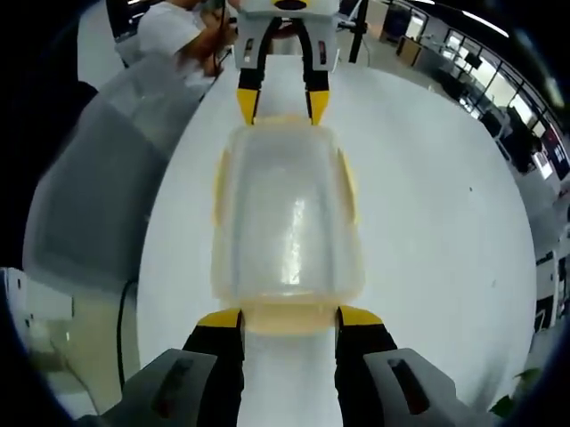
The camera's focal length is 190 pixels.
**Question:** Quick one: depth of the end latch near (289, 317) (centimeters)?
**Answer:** 11.6 cm

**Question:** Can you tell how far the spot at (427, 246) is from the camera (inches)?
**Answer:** 8.5 in

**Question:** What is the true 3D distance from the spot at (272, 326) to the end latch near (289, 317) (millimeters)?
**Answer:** 14 mm

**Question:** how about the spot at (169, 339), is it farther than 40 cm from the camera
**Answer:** no

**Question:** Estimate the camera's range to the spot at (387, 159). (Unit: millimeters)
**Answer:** 270 mm

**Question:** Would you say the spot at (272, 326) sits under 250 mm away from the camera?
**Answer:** yes

